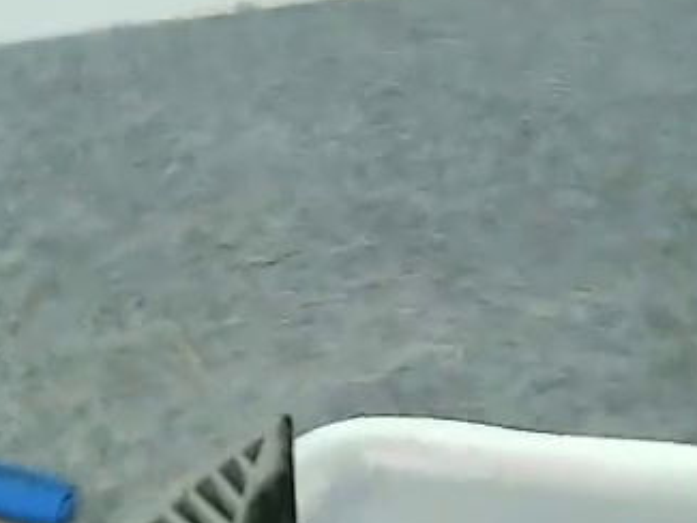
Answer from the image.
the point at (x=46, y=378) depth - 361 millimetres
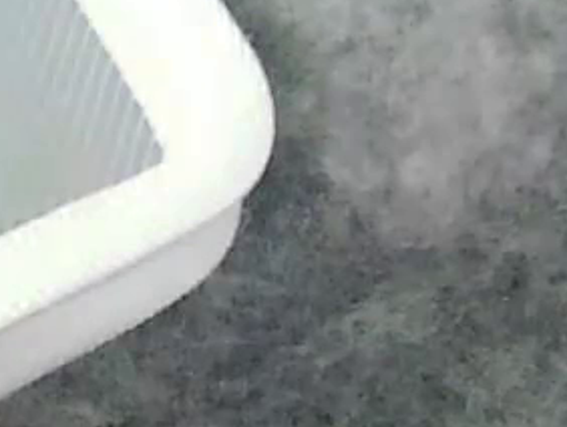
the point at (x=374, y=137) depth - 170 millimetres
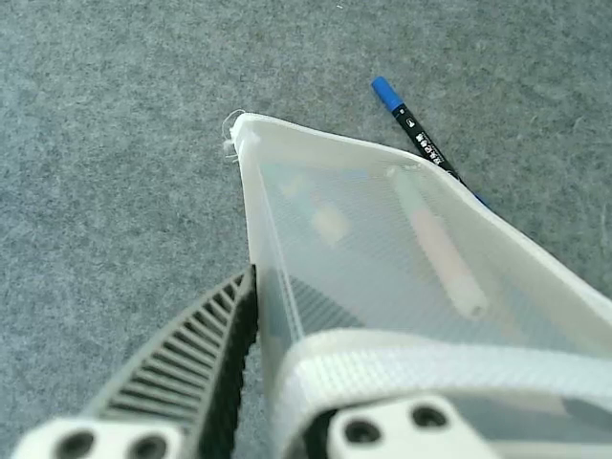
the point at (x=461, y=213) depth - 266 millimetres
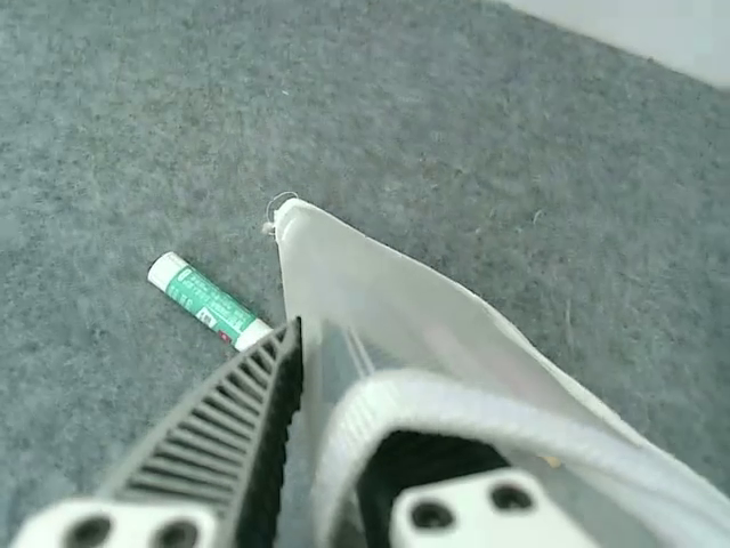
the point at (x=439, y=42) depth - 390 millimetres
